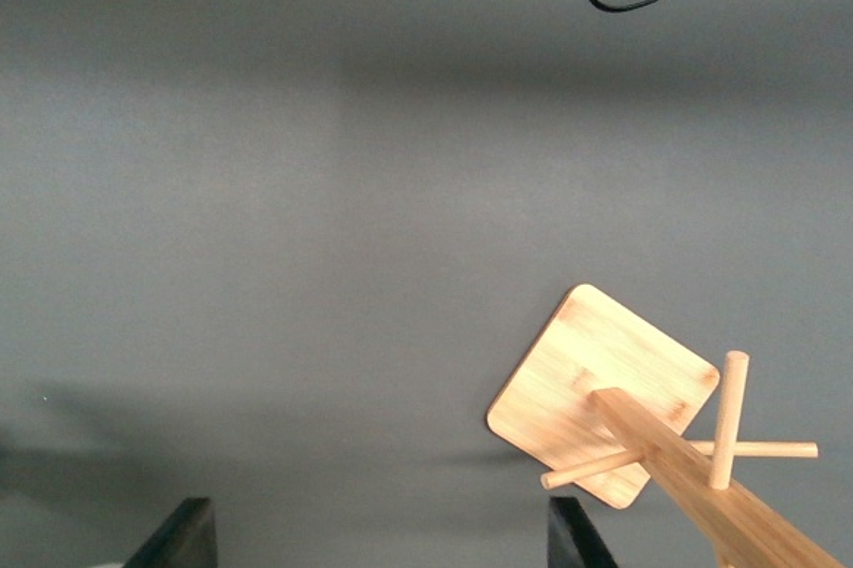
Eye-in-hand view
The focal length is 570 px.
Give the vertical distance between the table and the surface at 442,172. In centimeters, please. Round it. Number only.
0
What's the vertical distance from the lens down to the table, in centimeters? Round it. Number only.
53
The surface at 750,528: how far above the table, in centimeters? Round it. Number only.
26
